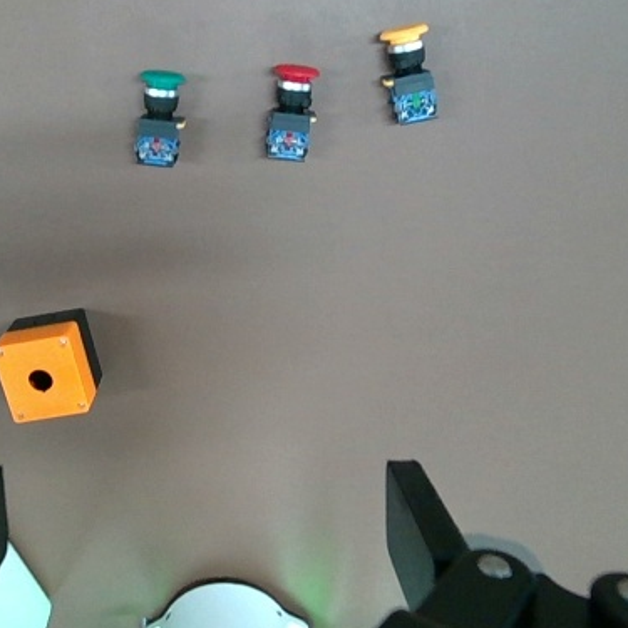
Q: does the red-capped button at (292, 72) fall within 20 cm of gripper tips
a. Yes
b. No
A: b
